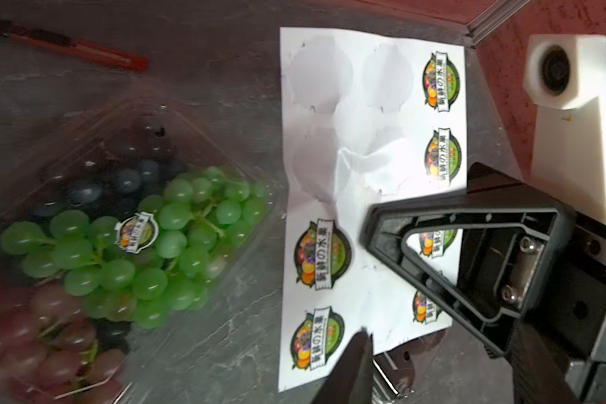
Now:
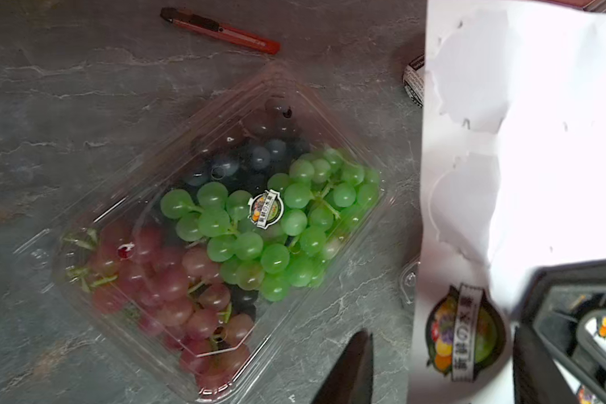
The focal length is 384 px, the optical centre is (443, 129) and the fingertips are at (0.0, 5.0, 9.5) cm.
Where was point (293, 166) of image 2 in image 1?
[168, 187]
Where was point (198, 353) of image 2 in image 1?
[56, 395]
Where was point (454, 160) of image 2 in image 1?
[305, 133]
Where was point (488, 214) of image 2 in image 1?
[332, 167]
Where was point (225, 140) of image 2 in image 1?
[83, 165]
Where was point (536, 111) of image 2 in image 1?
[360, 100]
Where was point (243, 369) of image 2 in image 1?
out of view
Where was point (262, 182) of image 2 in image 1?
[131, 206]
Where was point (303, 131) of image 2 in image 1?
[179, 150]
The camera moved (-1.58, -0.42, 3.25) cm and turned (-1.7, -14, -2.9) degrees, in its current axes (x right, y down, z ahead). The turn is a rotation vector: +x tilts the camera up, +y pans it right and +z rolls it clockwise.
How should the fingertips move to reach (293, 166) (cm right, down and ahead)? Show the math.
Match in image 1: (168, 187)
Lens distortion: small
Corrected for the turn = (168, 187) rotated by (1.7, 14, 2.9) degrees = (290, 159)
Disparity in y = 159 - 166 = -7 px, too small to triangulate
Depth ≈ 29.5 cm
Right of the camera = (x - centre x) * depth / focal length = (293 - 443) * 29.5 / 384 = -11.5 cm
Down from the camera = (y - centre y) * depth / focal length = (166 - 129) * 29.5 / 384 = 2.8 cm
From the fingertips = (right, down, depth) - fingertips = (-11.5, 2.8, 29.5) - (0.0, 5.0, 9.5) = (-11.5, -2.2, 20.0) cm
Between the fingers? no
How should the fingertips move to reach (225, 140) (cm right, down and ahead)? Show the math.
Match in image 1: (83, 165)
Lens distortion: small
Corrected for the turn = (83, 165) rotated by (1.7, 14, 2.9) degrees = (228, 135)
Disparity in y = 135 - 140 = -5 px, too small to triangulate
Depth ≈ 28.6 cm
Right of the camera = (x - centre x) * depth / focal length = (225 - 443) * 28.6 / 384 = -16.2 cm
Down from the camera = (y - centre y) * depth / focal length = (140 - 129) * 28.6 / 384 = 0.8 cm
From the fingertips = (right, down, depth) - fingertips = (-16.2, 0.8, 28.6) - (0.0, 5.0, 9.5) = (-16.2, -4.2, 19.1) cm
Between the fingers? no
